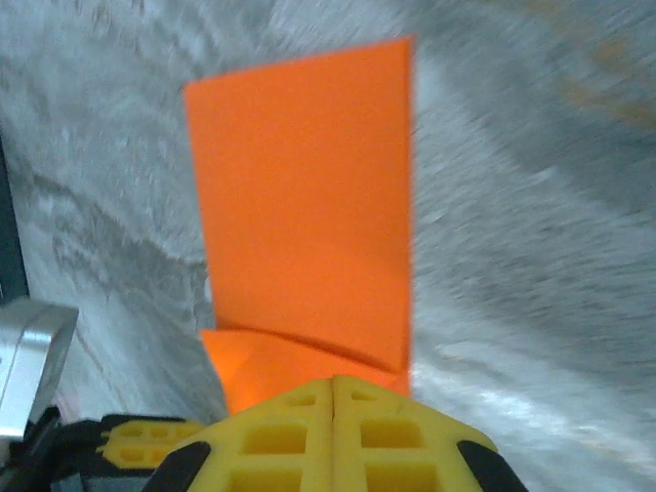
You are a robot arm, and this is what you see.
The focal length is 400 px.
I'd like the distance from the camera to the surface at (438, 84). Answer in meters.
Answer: 0.105 m
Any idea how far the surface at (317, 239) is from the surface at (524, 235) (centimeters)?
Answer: 6.8 cm
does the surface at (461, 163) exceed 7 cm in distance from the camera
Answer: Yes
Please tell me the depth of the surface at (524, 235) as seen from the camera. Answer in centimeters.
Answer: 9.9 cm
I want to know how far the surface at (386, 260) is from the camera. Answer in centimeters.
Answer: 12.5 cm
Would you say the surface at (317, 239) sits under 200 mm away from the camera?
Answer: Yes
